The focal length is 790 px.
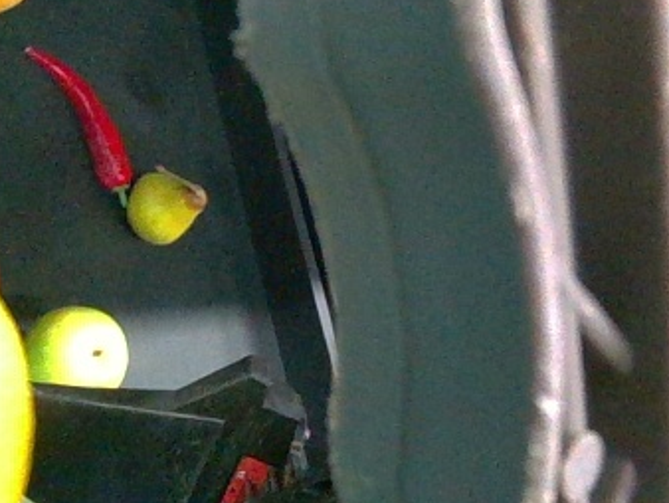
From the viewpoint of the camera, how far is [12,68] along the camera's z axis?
28.40 inches

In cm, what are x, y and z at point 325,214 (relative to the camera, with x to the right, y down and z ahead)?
(-0.1, -0.3, 5.7)

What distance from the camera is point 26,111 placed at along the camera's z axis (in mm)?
720

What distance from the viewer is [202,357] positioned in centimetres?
82.4

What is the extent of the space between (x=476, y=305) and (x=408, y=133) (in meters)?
0.012

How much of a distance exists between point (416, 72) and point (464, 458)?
0.088 feet

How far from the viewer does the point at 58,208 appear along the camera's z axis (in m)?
0.721

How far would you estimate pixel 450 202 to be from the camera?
0.051 m

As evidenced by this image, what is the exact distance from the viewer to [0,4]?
0.673 metres

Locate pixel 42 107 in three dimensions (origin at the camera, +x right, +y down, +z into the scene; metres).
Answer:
(-0.264, -0.130, 0.737)

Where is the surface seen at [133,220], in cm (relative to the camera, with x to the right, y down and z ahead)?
(-19.4, -3.0, 78.5)

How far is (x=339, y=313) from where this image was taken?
0.059m

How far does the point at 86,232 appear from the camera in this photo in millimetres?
740

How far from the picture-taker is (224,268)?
2.961ft
